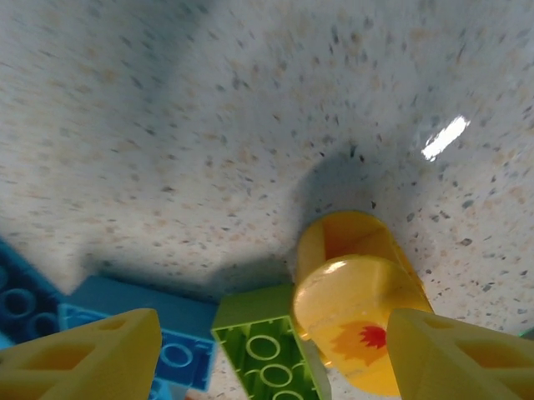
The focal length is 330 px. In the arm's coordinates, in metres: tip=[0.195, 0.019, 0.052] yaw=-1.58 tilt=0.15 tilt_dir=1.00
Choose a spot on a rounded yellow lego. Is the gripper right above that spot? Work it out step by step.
Rounded yellow lego: pixel (359, 300)
Where the gripper would land: (285, 249)
Gap right in the picture ≈ 0.025 m
Gap up in the picture ≈ 0.002 m
Picture right, in the arm's axes = (cos(yaw), sin(yaw)) = (cos(-1.58), sin(-1.58)) = (-0.009, -1.000)
Picture up, in the arm's axes = (-sin(yaw), cos(yaw)) = (1.000, -0.009)
Move = gap right × picture right + gap up × picture up = 0.025 × (-0.009, -1.000) + 0.002 × (1.000, -0.009) = (0.002, -0.025) m
New position = tip + move = (0.195, 0.019) + (0.002, -0.025) = (0.197, -0.006) m
Length of the move = √(0.002² + (-0.025)²) = 0.025 m
Lined up (within 0.02 m)? 0.025 ≥ 0.02, so no
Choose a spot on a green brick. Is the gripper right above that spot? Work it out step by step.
Green brick: pixel (267, 351)
Where the gripper would land: (285, 249)
Gap right in the picture ≈ -0.006 m
Gap up in the picture ≈ -0.036 m
Picture right, in the arm's axes = (cos(yaw), sin(yaw)) = (cos(-1.58), sin(-1.58)) = (-0.009, -1.000)
Picture up, in the arm's axes = (-sin(yaw), cos(yaw)) = (1.000, -0.009)
Move = gap right × picture right + gap up × picture up = -0.006 × (-0.009, -1.000) + (-0.036) × (1.000, -0.009) = (-0.036, 0.006) m
New position = tip + move = (0.195, 0.019) + (-0.036, 0.006) = (0.159, 0.025) m
Length of the move = √((-0.036)² + 0.006²) = 0.036 m
Lined up (within 0.02 m)? 0.036 ≥ 0.02, so no
